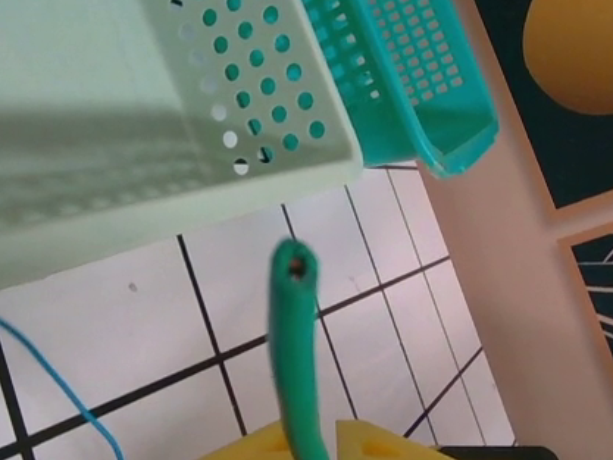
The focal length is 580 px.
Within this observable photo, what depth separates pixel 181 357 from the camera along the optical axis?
251 mm

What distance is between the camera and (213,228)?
29.9 centimetres

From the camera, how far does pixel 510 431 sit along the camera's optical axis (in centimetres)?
59.0

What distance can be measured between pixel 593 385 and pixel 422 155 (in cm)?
45.1

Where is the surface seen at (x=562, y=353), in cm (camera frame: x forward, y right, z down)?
(61.7, 27.6, 13.3)

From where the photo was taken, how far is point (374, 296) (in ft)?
1.40

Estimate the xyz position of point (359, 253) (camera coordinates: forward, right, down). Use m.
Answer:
(0.430, 0.039, 0.017)

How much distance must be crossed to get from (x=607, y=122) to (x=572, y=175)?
0.204 ft

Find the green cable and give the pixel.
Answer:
[297,368]

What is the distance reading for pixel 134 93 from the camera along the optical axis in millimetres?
278

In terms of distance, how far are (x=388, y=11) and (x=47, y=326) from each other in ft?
1.36

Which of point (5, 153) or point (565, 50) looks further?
point (565, 50)

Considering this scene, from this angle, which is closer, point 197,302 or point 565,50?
point 197,302

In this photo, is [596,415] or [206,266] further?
[596,415]

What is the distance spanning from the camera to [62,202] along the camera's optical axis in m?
0.22

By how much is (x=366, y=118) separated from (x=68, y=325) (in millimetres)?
178

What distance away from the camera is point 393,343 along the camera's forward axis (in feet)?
1.40

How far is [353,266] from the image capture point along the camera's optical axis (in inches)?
16.37
